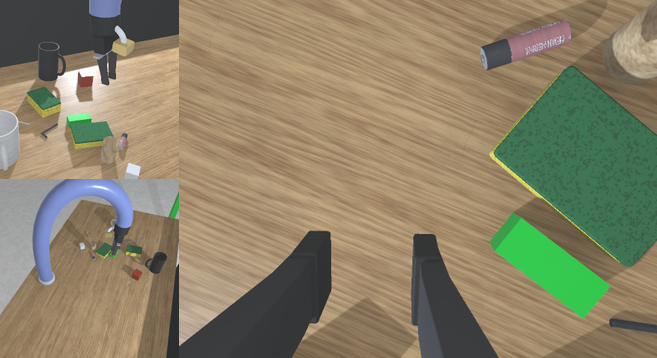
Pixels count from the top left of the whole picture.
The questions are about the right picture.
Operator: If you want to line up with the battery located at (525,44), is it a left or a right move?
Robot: For the battery located at (525,44), it's right.
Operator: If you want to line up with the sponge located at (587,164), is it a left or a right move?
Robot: For the sponge located at (587,164), it's right.
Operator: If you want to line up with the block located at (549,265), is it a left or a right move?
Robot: For the block located at (549,265), it's right.
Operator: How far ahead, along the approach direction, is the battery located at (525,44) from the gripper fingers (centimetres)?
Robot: 10.4 cm ahead.
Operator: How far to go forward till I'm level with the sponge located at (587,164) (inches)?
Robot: Still 3.1 in.
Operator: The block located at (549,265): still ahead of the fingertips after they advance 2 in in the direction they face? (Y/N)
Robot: Y.
